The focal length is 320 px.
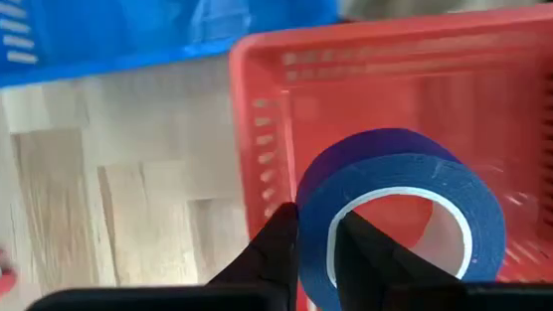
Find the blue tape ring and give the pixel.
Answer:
[316, 229]

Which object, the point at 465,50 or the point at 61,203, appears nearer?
the point at 465,50

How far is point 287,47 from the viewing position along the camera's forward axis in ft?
0.337

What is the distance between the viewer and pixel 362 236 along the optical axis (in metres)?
0.077

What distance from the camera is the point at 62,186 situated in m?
0.175

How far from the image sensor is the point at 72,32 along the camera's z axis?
162 millimetres

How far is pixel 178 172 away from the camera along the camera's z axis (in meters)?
0.170

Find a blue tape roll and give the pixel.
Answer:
[399, 205]

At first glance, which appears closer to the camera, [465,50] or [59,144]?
[465,50]

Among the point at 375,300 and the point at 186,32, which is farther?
the point at 186,32

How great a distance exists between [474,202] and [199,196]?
12.8 cm

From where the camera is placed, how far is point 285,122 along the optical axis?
0.159 m

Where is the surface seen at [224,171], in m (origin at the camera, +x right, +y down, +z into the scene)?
(-0.027, 0.008, 0.169)

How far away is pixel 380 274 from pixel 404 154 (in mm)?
35

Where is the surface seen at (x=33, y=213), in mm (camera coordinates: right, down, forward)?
(-133, 32, 177)

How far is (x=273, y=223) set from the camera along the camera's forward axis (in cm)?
8.8

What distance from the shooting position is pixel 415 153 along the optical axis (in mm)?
84

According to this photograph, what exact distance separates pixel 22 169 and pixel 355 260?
18.6cm

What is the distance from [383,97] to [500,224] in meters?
0.084
